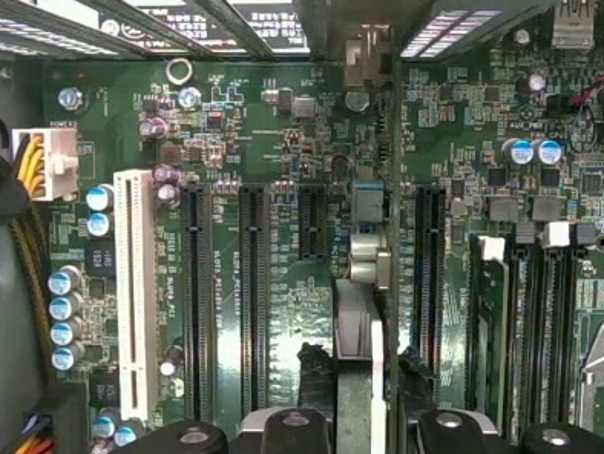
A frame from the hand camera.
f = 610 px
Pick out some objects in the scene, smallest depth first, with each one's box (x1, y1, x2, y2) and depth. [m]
- white power connector: [12, 127, 78, 201]; 0.193 m
- white expansion slot: [113, 170, 158, 422]; 0.202 m
- blue capacitor: [532, 140, 564, 166]; 0.204 m
- blue capacitor: [86, 212, 112, 238]; 0.208 m
- blue capacitor: [48, 265, 83, 296]; 0.208 m
- blue capacitor: [48, 293, 83, 321]; 0.209 m
- black memory module slot: [239, 186, 270, 416]; 0.209 m
- blue capacitor: [49, 317, 81, 347]; 0.209 m
- black memory module slot: [181, 186, 218, 420]; 0.214 m
- blue capacitor: [92, 408, 121, 439]; 0.215 m
- blue capacitor: [113, 419, 144, 446]; 0.216 m

